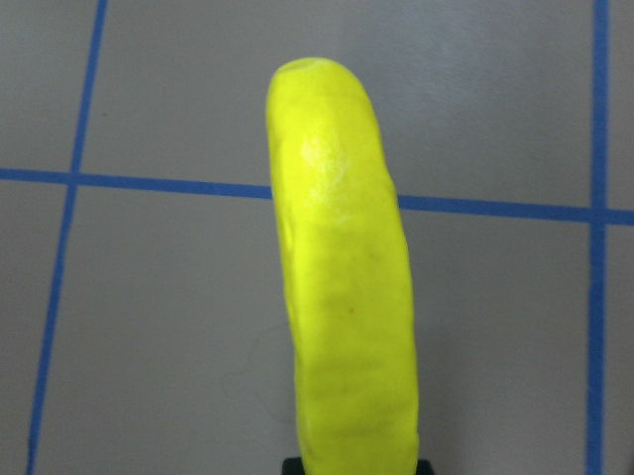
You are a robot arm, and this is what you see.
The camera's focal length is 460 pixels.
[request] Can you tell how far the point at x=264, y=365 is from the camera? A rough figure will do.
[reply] 34 cm
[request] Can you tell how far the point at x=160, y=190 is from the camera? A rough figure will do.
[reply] 38 cm
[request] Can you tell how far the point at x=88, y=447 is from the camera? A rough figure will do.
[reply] 37 cm
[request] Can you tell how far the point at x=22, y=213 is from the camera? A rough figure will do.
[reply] 41 cm
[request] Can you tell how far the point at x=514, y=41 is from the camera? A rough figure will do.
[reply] 32 cm
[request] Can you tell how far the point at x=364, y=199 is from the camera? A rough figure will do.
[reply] 12 cm
